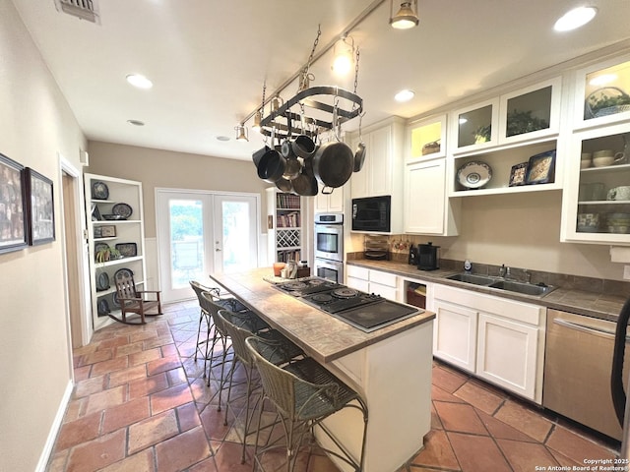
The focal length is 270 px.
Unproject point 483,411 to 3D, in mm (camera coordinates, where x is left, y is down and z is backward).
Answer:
(-1278, 1330, -2025)

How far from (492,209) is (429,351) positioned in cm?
183

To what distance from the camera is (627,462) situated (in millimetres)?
682

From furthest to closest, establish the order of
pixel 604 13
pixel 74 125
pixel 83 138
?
pixel 83 138 > pixel 74 125 > pixel 604 13

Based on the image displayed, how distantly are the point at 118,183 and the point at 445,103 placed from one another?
14.3ft

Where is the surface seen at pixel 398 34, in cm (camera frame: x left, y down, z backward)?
(-51, -124, -164)

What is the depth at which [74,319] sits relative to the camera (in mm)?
2947

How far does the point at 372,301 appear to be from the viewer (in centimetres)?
185

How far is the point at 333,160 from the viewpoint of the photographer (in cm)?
166

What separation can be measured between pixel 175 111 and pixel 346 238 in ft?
8.04

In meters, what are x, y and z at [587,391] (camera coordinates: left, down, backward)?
(-1.79, 1.03, -1.76)

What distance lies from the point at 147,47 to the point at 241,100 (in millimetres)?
887

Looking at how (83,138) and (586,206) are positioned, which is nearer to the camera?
(586,206)

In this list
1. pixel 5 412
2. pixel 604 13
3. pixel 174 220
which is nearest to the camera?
pixel 5 412

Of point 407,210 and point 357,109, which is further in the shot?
point 407,210

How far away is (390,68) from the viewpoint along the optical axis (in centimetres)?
201

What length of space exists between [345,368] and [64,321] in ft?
7.55

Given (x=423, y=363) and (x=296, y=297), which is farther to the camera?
(x=296, y=297)

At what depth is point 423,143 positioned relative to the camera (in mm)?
3090

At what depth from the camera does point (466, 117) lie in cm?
261

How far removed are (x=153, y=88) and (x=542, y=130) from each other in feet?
10.6

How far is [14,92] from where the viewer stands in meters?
1.44

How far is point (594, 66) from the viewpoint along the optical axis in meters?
1.85
